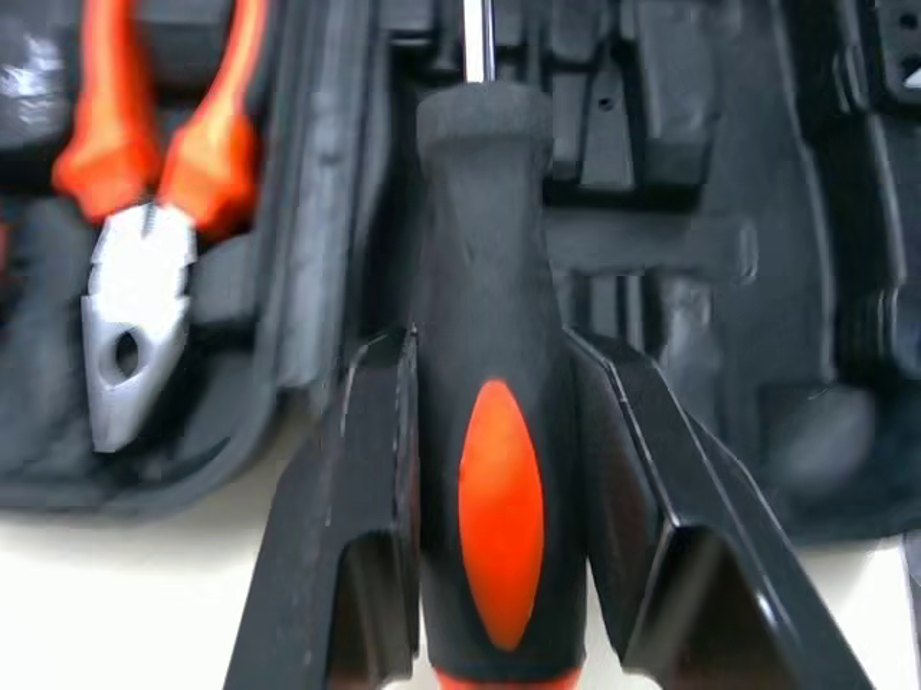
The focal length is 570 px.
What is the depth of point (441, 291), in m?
0.08
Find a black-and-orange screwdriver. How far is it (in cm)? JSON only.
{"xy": [504, 552], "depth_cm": 6.8}
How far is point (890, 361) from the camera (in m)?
0.13
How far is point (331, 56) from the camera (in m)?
0.12
